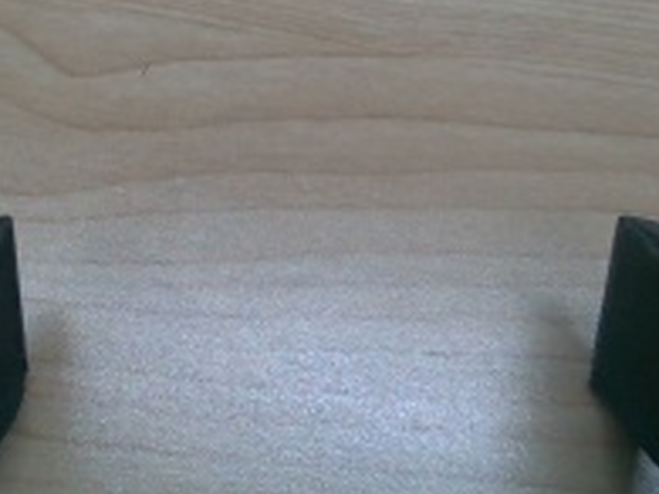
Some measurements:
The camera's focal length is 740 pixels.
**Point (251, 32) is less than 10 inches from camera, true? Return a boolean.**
True

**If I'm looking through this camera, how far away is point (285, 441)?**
Approx. 3.9 inches.

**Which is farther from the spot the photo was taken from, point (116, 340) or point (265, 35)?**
Point (265, 35).

